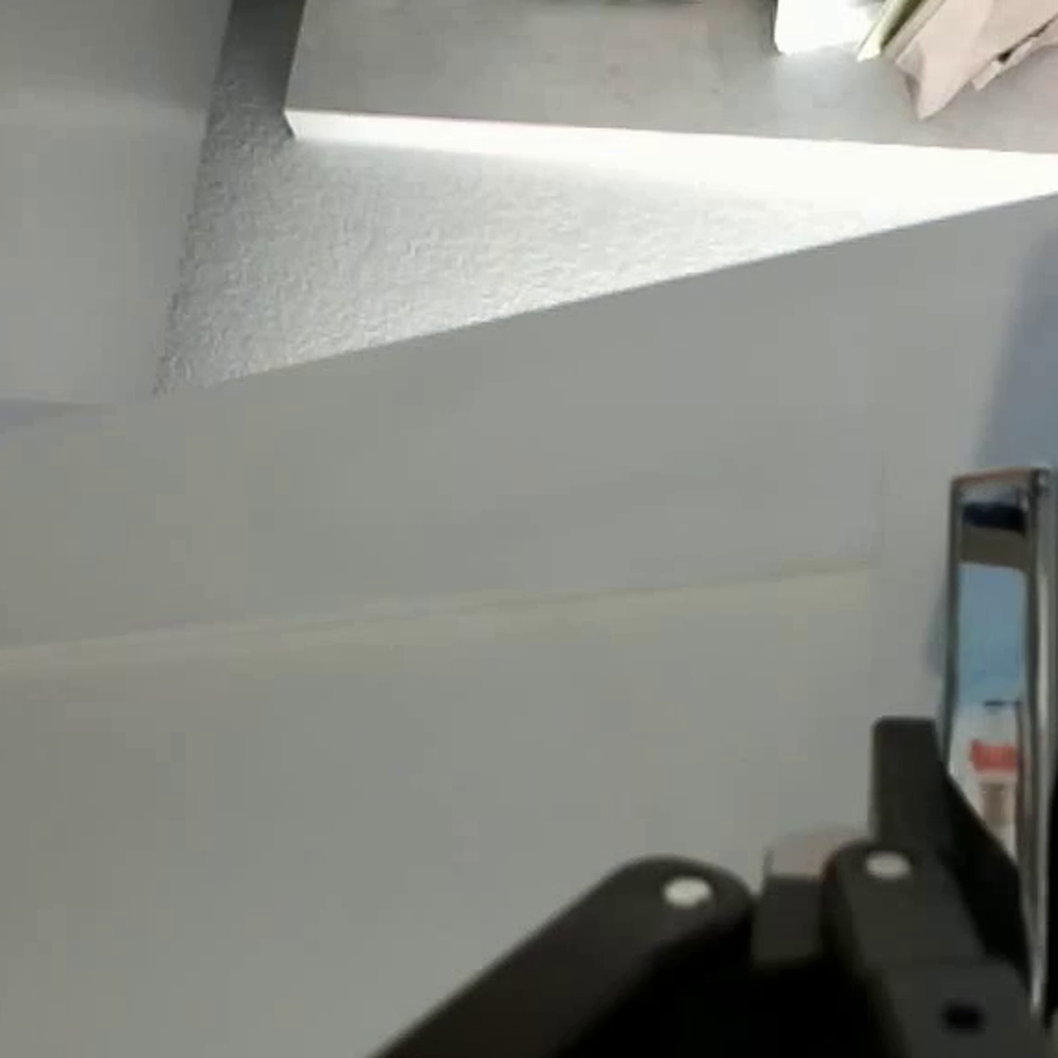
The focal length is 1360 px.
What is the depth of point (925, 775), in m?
0.149
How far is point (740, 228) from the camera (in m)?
0.774
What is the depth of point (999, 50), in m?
0.705
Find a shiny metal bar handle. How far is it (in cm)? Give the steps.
Position in the image: (1036, 540)
Endpoints: (1019, 908), (1038, 467)
Size in pixels = √((1038 − 1019)² + (908 − 467)²) = 441 px
Actual size ≈ 5.0 cm
Depth = focal length × actual size / size in pixels = 1360 × 5.0 / 441 = 15.4 cm
